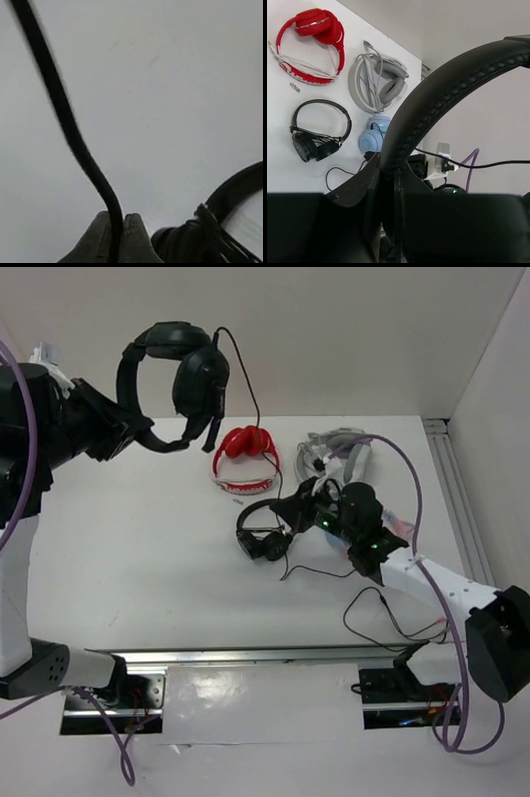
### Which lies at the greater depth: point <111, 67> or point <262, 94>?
point <111, 67>

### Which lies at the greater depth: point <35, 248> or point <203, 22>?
point <203, 22>

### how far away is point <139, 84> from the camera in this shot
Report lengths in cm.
47.7

